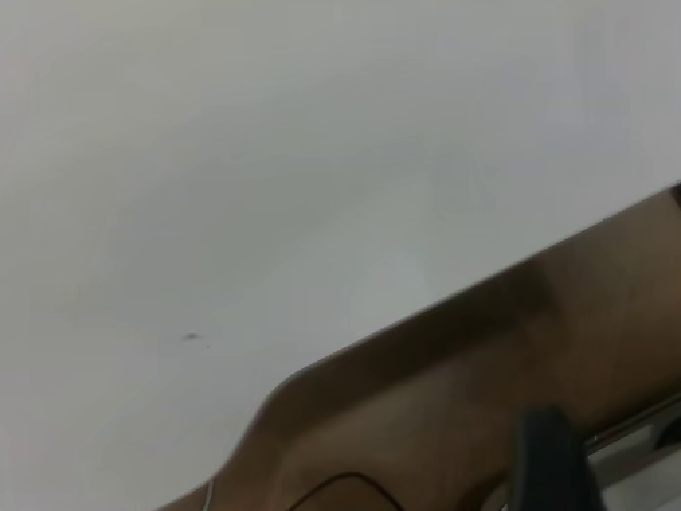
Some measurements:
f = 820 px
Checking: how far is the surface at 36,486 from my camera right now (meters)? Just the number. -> 0.361
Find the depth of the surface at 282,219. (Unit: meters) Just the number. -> 0.383
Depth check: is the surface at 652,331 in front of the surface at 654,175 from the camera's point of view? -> no
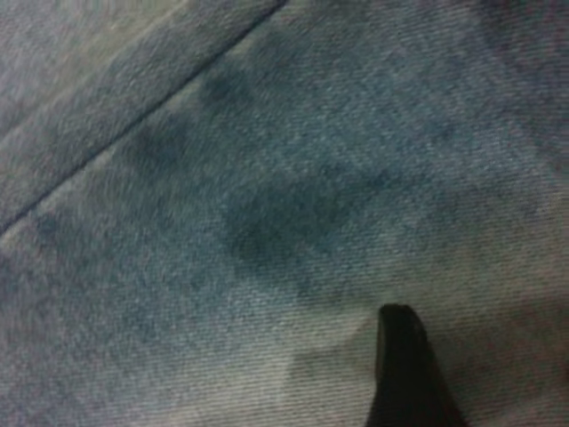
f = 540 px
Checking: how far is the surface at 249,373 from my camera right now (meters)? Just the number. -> 0.128
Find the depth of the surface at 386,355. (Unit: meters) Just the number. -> 0.103
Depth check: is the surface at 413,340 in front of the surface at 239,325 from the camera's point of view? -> yes
